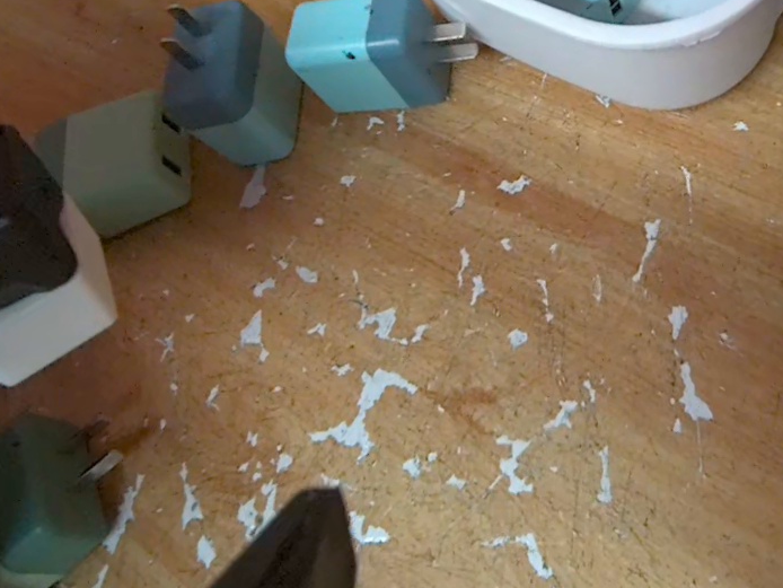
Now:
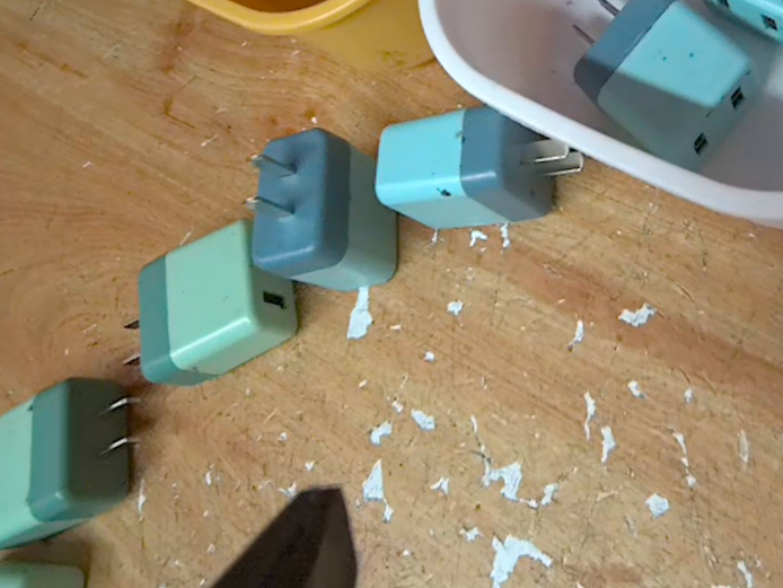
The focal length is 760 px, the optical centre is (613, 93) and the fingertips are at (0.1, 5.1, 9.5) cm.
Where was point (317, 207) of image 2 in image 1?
[229, 63]
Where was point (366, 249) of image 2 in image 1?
[269, 116]
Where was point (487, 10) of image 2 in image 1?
out of view
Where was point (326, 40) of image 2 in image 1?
out of view
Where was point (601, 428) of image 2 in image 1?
[473, 277]
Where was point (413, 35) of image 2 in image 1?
out of view
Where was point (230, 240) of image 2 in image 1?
[136, 105]
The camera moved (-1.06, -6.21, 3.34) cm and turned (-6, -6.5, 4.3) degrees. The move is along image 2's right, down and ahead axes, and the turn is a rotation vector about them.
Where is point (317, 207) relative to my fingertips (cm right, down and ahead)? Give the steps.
Match in image 1: (229, 63)
Lens distortion: small
Without the rotation = (229, 63) rotated by (6, 6.5, -4.3) degrees = (325, 11)
Parallax in y = 11 - 207 = -196 px
Pixels from centre = 11 - 93 = -82 px
Depth = (focal length * move down - pixels from centre * move ahead) / parallax = (760 * (-6.21) - (-82) * 3.34) / (-196) = (-4719.6 - (-273.88)) / (-196) = -4445.72 / (-196) = 22.7 cm
Right of the camera ≈ -8.8 cm
Down from the camera ≈ 3.2 cm
Offset = (right, down, depth) - fingertips = (-8.8, 3.2, 22.7) - (0.1, 5.1, 9.5) = (-8.9, -1.9, 13.2) cm
Is that point where the fingertips would close? no
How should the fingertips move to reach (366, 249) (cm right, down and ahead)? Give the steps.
Match in image 1: (269, 116)
Lens distortion: small
Without the rotation = (269, 116) rotated by (6, 6.5, -4.3) degrees = (368, 59)
Parallax in y = 59 - 249 = -190 px
Pixels from centre = 59 - 93 = -34 px
Depth = (focal length * move down - pixels from centre * move ahead) / parallax = (760 * (-6.21) - (-34) * 3.34) / (-190) = (-4719.6 - (-113.56)) / (-190) = -4606.04 / (-190) = 24.2 cm
Right of the camera ≈ -7.9 cm
Down from the camera ≈ 4.7 cm
Offset = (right, down, depth) - fingertips = (-7.9, 4.7, 24.2) - (0.1, 5.1, 9.5) = (-8.0, -0.4, 14.7) cm
Is that point where the fingertips would close? no
